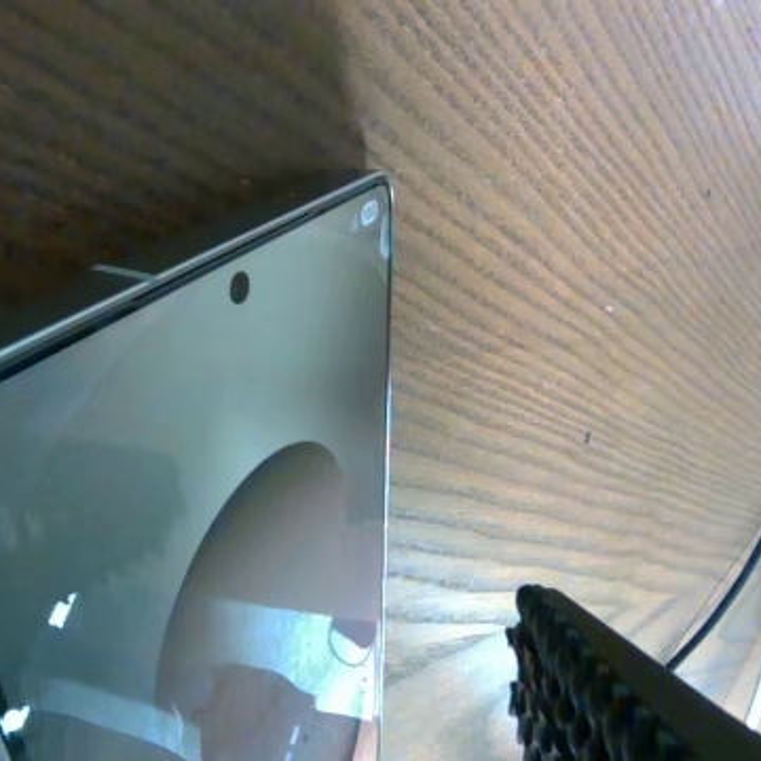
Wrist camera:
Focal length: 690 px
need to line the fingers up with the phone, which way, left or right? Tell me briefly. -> Easy: left.
